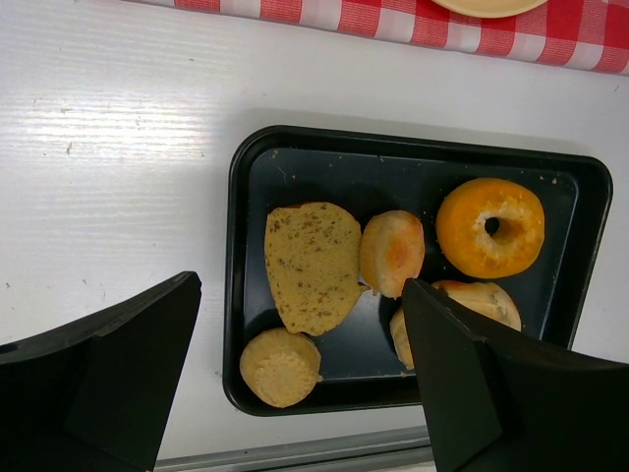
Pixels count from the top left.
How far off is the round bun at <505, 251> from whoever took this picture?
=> 325 mm.
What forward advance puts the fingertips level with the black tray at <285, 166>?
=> 152 mm.
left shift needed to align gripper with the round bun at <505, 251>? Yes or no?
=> No.
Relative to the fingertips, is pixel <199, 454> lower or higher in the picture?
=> Lower.
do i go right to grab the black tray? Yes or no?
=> No.
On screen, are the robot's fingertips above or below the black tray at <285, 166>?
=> Below.
